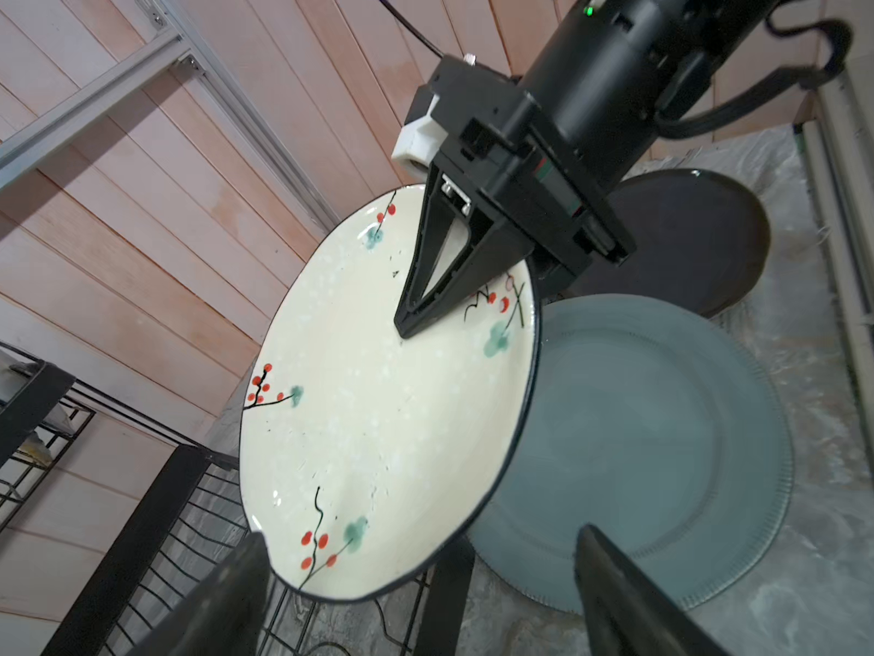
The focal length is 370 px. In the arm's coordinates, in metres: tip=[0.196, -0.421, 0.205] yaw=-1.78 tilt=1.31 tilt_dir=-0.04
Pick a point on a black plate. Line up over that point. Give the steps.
Black plate: pixel (690, 238)
Where the gripper would land: (594, 652)
Offset right in the picture ≈ 0.169 m
Offset up in the picture ≈ 0.253 m
Picture right, in the arm's axes = (cos(yaw), sin(yaw)) = (cos(-1.78), sin(-1.78)) = (-0.208, -0.978)
Picture up, in the arm's axes = (-sin(yaw), cos(yaw)) = (0.978, -0.208)
Move = offset right * picture right + offset up * picture up = 0.169 * (-0.208, -0.978) + 0.253 * (0.978, -0.208) = (0.212, -0.218) m
Goal = tip + move = (0.196, -0.421) + (0.212, -0.218) = (0.408, -0.639) m
Distance to move = sqrt(0.212^2 + (-0.218)^2) = 0.304 m
Lined up before moving (within 0.02 m)? 0.304 >= 0.02, so no
